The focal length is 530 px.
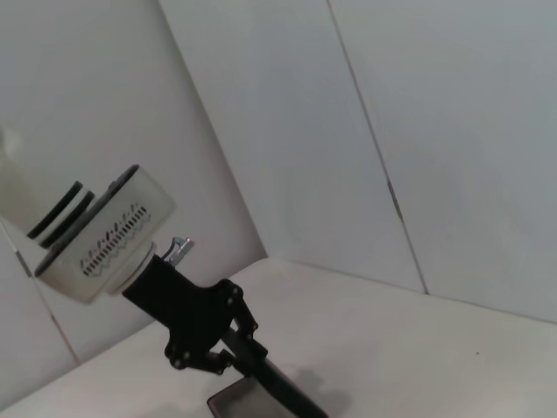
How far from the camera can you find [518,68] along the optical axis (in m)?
0.45

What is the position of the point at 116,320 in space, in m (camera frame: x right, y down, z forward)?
(-0.270, 0.186, 0.894)

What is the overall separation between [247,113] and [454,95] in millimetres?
405

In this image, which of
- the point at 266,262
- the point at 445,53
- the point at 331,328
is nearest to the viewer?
the point at 445,53

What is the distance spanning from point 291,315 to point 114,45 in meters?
0.51

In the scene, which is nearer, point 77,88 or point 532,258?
point 532,258

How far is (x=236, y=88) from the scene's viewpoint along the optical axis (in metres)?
0.84

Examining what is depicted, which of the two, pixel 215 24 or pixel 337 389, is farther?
pixel 215 24

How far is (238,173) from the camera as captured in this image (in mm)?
977

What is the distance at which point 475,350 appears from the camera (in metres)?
0.56

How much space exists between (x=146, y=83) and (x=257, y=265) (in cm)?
37.6

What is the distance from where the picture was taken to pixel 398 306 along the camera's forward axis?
68.2 cm

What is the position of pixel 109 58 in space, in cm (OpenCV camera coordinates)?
(-27.1, -24.1, 86.0)

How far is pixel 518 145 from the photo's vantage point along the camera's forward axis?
18.85 inches

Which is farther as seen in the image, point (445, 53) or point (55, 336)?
point (55, 336)

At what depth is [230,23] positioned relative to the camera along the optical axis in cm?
77.2

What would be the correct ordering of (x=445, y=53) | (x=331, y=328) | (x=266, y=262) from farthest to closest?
1. (x=266, y=262)
2. (x=331, y=328)
3. (x=445, y=53)

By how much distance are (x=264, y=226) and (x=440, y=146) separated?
49.1 centimetres

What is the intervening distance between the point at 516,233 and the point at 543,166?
8.5 cm

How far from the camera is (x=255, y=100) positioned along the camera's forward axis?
81.1 centimetres

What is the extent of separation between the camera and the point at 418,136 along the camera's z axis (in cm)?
57.2

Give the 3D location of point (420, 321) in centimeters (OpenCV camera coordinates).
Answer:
(17.0, 13.4, 63.6)

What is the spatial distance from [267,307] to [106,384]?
0.831ft
